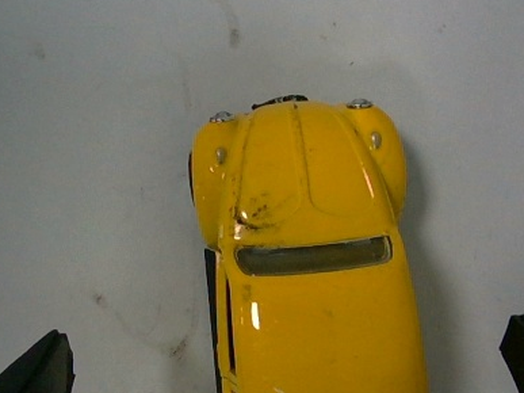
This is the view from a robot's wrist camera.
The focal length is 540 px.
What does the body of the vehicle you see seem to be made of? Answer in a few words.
Painted metal, it seems.
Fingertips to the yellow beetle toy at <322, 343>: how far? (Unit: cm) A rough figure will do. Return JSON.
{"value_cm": 1}
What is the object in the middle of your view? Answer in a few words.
A yellow toy car.
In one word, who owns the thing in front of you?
Unknown
